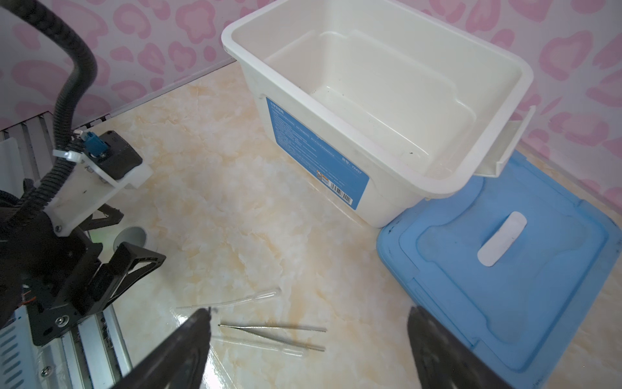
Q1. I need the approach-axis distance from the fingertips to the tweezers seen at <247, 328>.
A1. 4.8 in

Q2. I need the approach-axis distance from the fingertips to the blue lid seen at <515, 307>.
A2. 5.2 in

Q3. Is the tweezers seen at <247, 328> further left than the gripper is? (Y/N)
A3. Y

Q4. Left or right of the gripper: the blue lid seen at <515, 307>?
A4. right

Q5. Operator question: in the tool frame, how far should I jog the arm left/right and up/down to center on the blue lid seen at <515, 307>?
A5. right 10.9 in, then down 6.6 in

